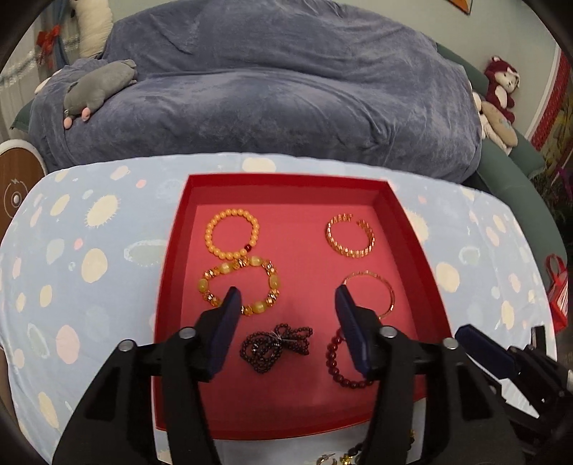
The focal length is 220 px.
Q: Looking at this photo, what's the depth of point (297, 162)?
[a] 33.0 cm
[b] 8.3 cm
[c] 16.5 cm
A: a
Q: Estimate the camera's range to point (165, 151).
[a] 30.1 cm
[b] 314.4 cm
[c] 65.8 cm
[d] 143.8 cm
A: c
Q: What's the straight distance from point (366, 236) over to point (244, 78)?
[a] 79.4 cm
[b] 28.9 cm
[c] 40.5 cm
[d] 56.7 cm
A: a
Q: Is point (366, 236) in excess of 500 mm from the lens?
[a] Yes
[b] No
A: b
